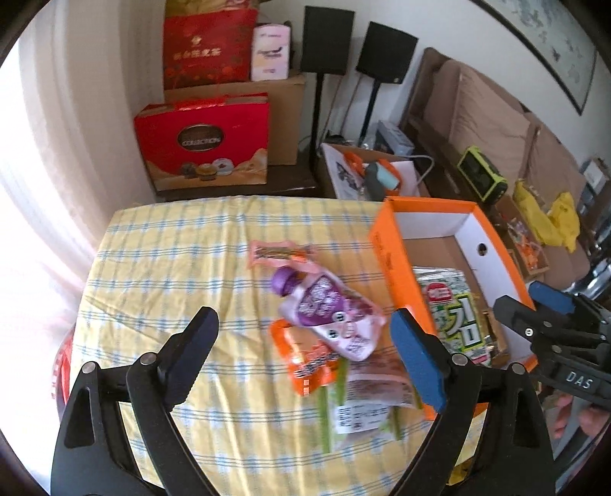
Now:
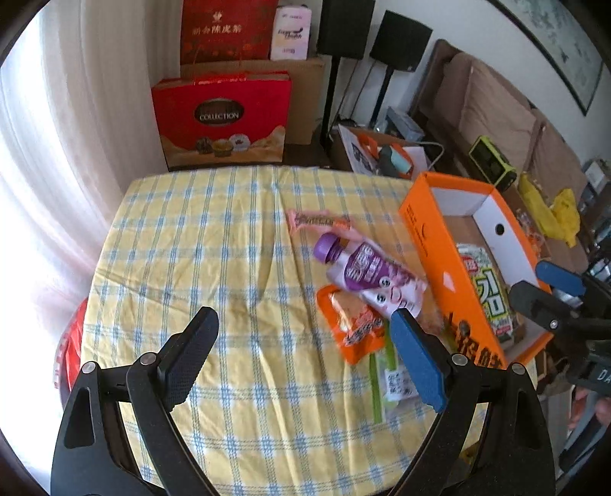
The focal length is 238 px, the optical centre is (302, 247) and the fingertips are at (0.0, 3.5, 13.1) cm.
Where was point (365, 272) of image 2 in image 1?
[320, 306]
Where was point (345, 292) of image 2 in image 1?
[297, 327]
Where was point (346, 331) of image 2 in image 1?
[299, 364]
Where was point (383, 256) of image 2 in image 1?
[342, 288]
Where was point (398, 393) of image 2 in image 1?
[347, 427]
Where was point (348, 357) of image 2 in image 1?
[299, 389]
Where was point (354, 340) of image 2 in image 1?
[306, 373]
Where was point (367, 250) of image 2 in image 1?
[324, 283]
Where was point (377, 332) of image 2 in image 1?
[331, 366]
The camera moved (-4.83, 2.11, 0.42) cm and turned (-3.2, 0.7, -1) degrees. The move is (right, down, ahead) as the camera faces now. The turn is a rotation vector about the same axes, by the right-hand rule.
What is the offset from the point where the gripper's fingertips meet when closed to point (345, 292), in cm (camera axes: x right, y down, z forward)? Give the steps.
Same point in image 1: (297, 327)
Lens distortion: small
With the camera's turn undone = (297, 327) rotated by (3.2, -0.7, 1) degrees = (293, 312)
Shift in x = 293 - 345 = -52 px
Pixels from centre = 293 - 302 = -9 px
Depth = (focal length × move right - pixels from centre × move ahead) / shift = (238 × (-4.83) - (-9) × 0.42) / (-52) = (-1149.54 - (-3.78)) / (-52) = -1145.76 / (-52) = 22.0 cm
Right of the camera = (x - centre x) × depth / focal length = (345 - 302) × 22.0 / 238 = 4.0 cm
Down from the camera = (y - centre y) × depth / focal length = (292 - 247) × 22.0 / 238 = 4.2 cm
From the fingertips = (right, down, depth) - fingertips = (4.0, 4.2, 22.0) - (0.0, 3.5, 13.1) = (4.0, 0.7, 8.9) cm
Between the fingers? no
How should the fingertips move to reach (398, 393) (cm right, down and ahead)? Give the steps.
Same point in image 1: (347, 427)
Lens distortion: too large to triangulate
Depth by eye ≈ 16.5 cm
Right of the camera ≈ 8.3 cm
Down from the camera ≈ 12.7 cm
From the fingertips = (right, down, depth) - fingertips = (8.3, 12.7, 16.5) - (0.0, 3.5, 13.1) = (8.3, 9.2, 3.4) cm
Between the fingers? no
